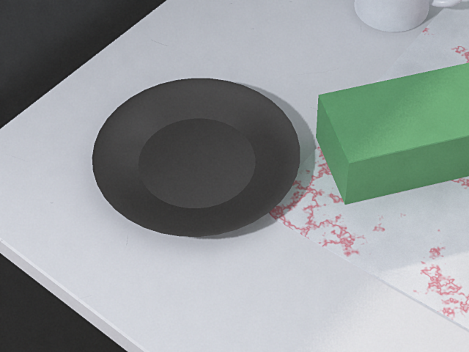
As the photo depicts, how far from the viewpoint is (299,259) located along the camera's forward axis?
96.2 cm

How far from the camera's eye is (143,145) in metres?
1.040

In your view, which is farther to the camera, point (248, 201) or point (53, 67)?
point (53, 67)

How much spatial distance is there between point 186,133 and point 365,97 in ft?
0.576

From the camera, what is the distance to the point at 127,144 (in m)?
1.034

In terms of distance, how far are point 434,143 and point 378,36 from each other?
0.697 ft

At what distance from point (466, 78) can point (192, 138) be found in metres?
0.262

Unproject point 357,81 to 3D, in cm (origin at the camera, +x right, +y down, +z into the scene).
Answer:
(12.3, -9.5, 109.8)

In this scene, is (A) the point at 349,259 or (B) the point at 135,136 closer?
(A) the point at 349,259

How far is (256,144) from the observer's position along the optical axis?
3.400 feet

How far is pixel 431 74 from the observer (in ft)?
3.331

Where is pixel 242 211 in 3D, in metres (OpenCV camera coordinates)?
(0.008, 0.032, 0.978)

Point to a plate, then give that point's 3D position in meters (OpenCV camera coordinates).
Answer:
(196, 157), at (-0.036, -0.018, 1.030)

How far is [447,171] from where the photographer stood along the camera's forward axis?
3.278 ft

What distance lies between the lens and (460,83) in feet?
3.305

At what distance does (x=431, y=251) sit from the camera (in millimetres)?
963

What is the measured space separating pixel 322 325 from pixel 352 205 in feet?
0.426

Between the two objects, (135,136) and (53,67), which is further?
(53,67)
